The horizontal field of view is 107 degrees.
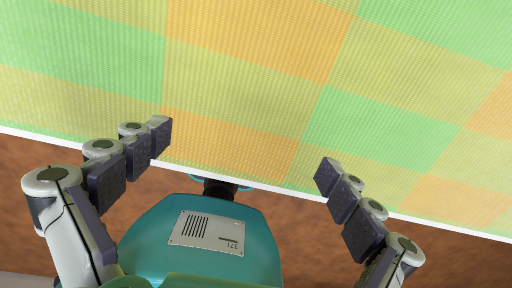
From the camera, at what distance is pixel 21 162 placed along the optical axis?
1.387 m

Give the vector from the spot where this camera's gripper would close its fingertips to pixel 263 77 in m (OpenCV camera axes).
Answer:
(0.021, -0.139, 0.241)

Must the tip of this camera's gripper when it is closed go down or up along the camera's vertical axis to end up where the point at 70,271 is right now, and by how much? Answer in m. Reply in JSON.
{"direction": "down", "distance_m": 0.029}

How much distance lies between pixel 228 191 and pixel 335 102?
490 millimetres

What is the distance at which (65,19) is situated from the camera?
1.124ft

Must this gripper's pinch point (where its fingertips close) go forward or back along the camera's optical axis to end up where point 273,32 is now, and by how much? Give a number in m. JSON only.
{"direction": "forward", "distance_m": 0.206}

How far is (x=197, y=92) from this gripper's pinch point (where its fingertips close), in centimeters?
30.0

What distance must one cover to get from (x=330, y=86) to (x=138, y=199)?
169.3 cm

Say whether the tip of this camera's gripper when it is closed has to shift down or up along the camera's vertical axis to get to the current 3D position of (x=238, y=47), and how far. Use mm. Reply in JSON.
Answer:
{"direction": "up", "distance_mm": 188}

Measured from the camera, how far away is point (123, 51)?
1.202ft

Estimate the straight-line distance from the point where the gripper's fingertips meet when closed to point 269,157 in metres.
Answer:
0.329

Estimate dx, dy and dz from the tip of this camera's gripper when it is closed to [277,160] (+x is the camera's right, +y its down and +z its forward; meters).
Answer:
(0.059, 0.036, 0.329)

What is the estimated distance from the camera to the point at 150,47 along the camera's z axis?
0.364 meters

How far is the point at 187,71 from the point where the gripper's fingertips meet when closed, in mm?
307

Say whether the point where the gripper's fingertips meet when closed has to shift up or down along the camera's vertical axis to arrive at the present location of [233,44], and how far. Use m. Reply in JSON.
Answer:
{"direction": "up", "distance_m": 0.192}

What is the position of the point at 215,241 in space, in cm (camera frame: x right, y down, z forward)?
(-9.7, 23.3, 46.0)

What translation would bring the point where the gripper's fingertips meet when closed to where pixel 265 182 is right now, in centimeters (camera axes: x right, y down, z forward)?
(3.1, 9.7, 35.9)

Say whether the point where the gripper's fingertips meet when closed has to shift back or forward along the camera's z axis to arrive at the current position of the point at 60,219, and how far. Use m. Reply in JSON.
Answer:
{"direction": "back", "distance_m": 0.089}

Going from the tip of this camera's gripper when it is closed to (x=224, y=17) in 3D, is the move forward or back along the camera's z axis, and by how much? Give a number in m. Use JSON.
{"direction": "forward", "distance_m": 0.195}

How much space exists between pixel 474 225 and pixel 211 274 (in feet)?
2.581
